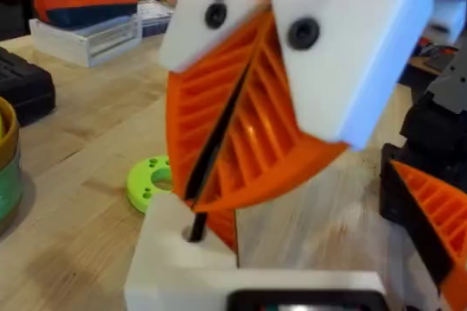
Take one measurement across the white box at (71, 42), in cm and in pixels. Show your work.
Actual size: about 20.2 cm
Endpoints: (33, 44), (140, 40)
Size in pixels = sqrt((140 - 33)^2 + (44 - 40)^2) = 107 px
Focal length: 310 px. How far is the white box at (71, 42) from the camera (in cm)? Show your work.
Depth = focal length * actual size / size in pixels = 310 * 20.2 / 107 = 58.5 cm
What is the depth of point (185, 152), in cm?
15.2
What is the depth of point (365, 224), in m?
0.408
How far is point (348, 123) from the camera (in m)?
0.103
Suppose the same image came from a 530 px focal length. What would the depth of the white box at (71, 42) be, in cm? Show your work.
Depth = focal length * actual size / size in pixels = 530 * 20.2 / 107 = 100.1 cm
